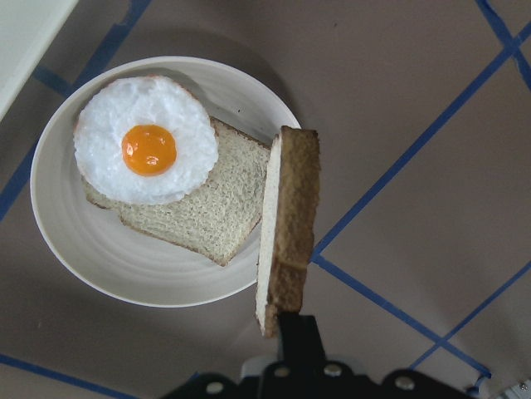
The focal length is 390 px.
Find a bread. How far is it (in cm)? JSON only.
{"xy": [292, 180], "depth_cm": 15.4}
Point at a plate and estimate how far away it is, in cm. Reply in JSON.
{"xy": [135, 268], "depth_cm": 31.6}
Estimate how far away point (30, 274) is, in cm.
30.7
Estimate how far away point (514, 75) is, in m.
0.33
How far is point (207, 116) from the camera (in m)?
0.26
